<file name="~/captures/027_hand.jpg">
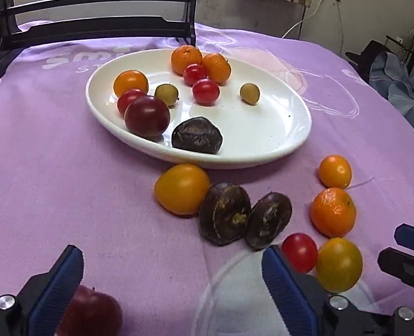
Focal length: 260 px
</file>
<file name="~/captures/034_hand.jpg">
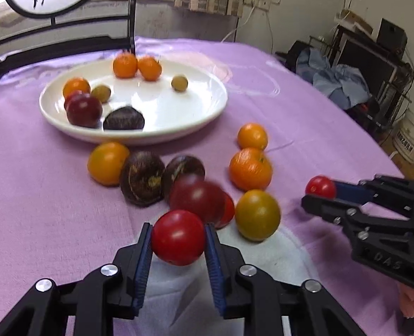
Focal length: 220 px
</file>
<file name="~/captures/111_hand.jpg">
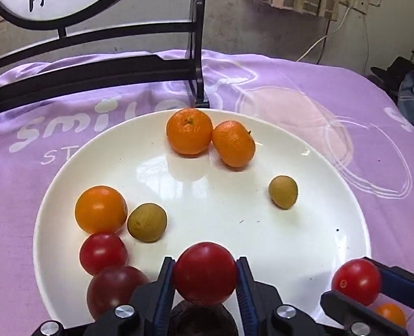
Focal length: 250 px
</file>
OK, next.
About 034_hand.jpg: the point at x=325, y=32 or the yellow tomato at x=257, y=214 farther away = point at x=325, y=32
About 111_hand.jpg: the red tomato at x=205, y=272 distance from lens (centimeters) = 10.0
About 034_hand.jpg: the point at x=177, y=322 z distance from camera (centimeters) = 11.3
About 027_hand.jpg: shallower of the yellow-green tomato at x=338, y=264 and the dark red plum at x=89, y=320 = dark red plum
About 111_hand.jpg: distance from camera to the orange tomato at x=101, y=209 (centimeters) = 15.6
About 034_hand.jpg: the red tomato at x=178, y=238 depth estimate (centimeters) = 10.2
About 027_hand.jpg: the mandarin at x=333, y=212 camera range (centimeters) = 19.6
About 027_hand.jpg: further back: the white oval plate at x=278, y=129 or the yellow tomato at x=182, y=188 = white oval plate
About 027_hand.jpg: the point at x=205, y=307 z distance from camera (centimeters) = 14.9
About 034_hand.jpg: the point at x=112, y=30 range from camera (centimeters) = 82.4
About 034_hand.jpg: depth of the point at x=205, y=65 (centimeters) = 42.6
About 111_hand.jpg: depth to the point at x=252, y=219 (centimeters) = 19.9
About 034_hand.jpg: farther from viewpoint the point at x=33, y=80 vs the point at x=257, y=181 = point at x=33, y=80
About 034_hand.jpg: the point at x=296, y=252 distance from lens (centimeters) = 17.0
